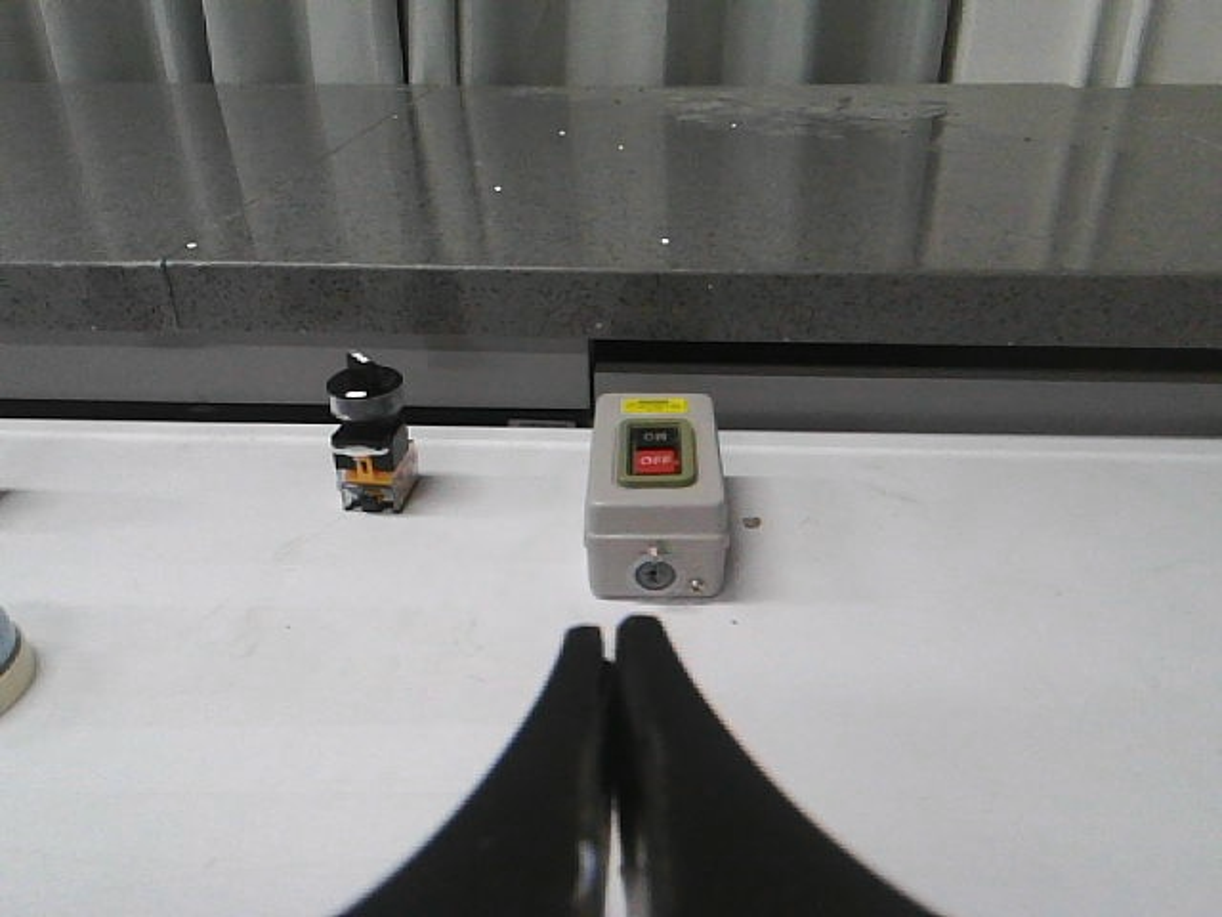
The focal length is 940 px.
will need to grip the grey switch box, how wide is it -> About 2 in.
